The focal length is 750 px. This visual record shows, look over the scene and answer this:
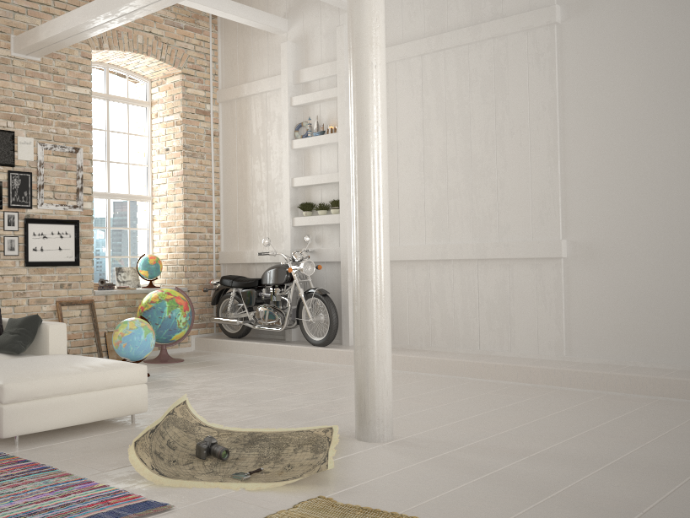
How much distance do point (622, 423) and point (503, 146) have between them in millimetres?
3278

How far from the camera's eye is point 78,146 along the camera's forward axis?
331 inches

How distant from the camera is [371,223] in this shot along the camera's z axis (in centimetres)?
482

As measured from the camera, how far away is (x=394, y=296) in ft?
28.4

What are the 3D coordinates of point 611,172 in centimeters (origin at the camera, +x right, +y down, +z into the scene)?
(239, -79, 733)

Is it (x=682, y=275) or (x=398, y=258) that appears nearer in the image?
(x=682, y=275)

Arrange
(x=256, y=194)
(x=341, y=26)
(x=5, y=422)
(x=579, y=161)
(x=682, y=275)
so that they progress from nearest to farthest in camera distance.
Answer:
1. (x=5, y=422)
2. (x=682, y=275)
3. (x=579, y=161)
4. (x=341, y=26)
5. (x=256, y=194)

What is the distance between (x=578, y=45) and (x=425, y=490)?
515 centimetres

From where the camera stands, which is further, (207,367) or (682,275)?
(207,367)

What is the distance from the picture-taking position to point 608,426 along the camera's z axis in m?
5.43

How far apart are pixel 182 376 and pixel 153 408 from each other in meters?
1.72

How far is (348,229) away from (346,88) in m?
1.65

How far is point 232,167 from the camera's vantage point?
1018 cm

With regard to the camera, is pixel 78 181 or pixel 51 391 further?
pixel 78 181

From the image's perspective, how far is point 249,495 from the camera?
364 cm

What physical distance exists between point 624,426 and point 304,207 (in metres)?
4.82

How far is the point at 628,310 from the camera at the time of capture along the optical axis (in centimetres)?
726

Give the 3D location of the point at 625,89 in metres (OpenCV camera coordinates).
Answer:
(2.49, -1.53, 7.25)

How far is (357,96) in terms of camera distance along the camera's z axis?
4.84 m

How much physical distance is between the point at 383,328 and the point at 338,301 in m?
4.31

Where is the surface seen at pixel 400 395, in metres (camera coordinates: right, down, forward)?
(0.46, 1.16, 6.56)

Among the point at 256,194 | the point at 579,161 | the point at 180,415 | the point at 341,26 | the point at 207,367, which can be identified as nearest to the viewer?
the point at 180,415

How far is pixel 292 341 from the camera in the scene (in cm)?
934
